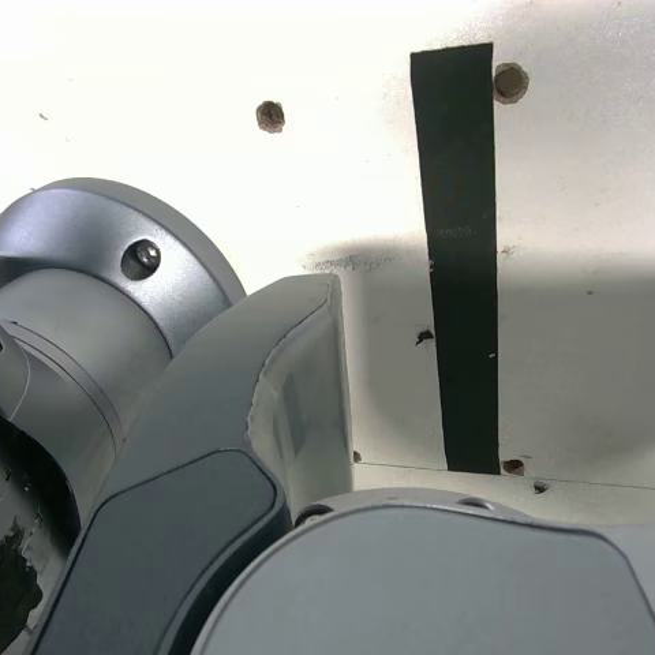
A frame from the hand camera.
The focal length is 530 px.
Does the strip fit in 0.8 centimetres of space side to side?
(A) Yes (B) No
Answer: B
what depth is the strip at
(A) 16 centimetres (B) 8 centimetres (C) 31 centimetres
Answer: A
